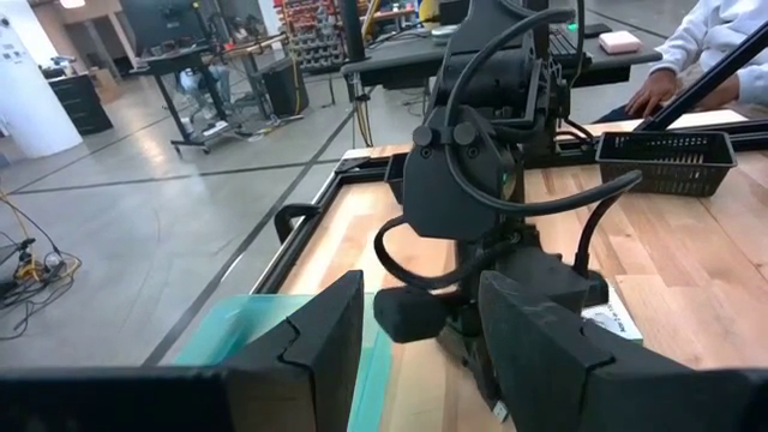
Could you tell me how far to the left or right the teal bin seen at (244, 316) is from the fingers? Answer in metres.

Left 0.160 metres

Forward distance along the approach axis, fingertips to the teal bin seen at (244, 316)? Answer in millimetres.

248 millimetres

